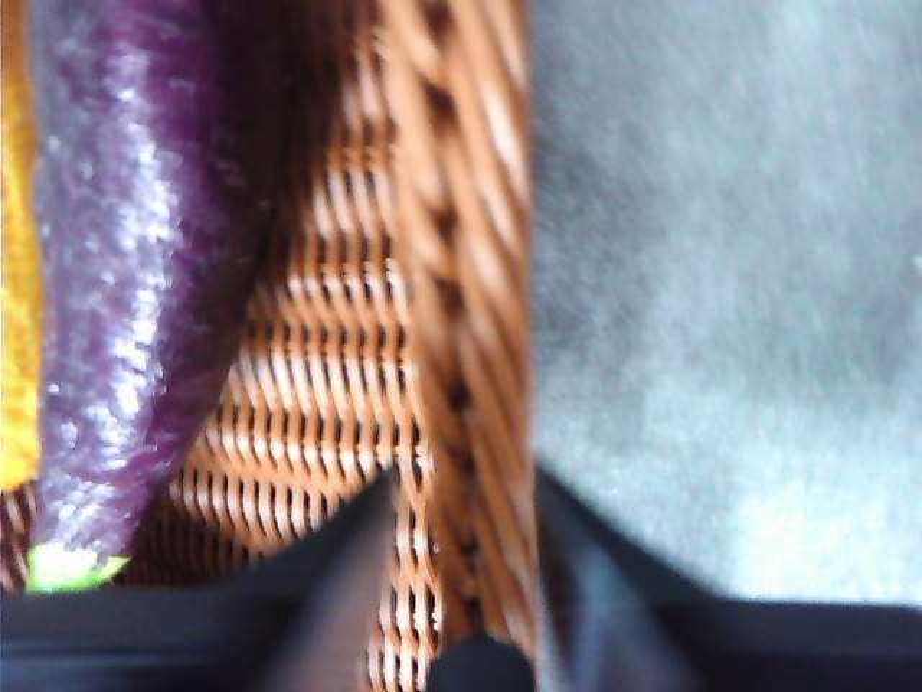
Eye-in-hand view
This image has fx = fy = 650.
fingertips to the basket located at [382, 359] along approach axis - 4 centimetres.
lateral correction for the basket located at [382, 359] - Left.
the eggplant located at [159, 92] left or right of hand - Left.
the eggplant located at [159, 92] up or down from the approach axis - Up.
